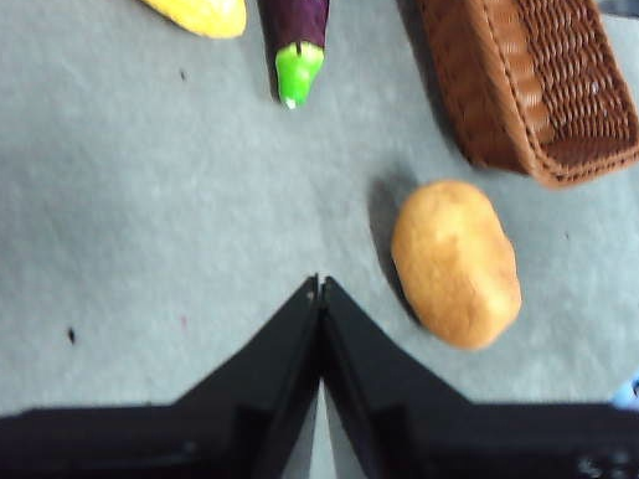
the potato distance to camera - 10.9in
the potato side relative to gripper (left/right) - right
